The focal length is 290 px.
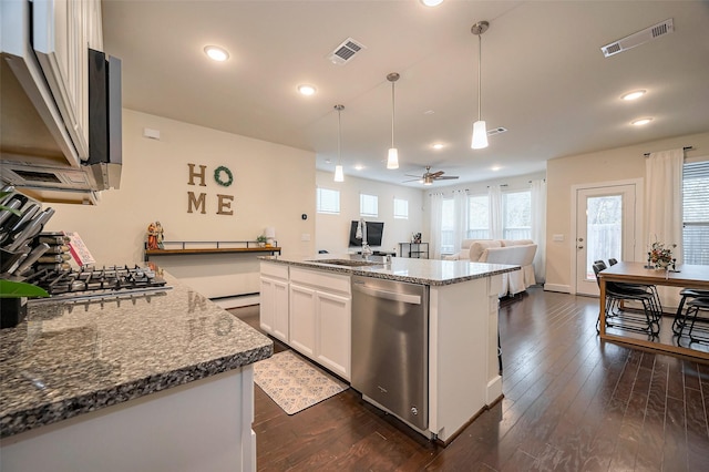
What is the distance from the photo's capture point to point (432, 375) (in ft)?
5.13

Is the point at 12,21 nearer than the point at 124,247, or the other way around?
the point at 12,21

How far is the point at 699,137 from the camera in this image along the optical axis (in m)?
4.25

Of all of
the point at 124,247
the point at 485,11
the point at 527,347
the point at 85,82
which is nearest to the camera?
the point at 85,82

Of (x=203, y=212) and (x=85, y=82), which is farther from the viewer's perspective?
(x=203, y=212)

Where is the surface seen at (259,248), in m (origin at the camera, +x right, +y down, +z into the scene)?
(-1.48, 0.20, 4.49)

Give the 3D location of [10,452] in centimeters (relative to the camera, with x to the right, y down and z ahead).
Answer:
(-50, 32, 42)

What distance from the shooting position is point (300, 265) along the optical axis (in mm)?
2549

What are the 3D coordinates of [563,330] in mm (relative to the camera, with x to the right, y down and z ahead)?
(2479, 1124, 3410)

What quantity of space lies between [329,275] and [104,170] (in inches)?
57.5

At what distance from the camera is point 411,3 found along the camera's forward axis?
74.5 inches

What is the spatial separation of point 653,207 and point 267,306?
5943 mm

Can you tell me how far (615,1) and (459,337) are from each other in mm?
2413

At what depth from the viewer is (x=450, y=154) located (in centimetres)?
543

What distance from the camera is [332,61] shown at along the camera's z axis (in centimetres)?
253

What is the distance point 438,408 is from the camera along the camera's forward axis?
156cm

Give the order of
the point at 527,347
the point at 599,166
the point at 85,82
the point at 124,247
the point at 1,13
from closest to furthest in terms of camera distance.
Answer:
the point at 1,13, the point at 85,82, the point at 527,347, the point at 124,247, the point at 599,166

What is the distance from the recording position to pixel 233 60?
8.30 ft

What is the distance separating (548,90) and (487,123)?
91 cm

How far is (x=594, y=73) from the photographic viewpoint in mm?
2709

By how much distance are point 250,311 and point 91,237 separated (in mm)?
2088

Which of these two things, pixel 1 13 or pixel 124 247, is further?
pixel 124 247

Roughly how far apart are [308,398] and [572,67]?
11.7ft
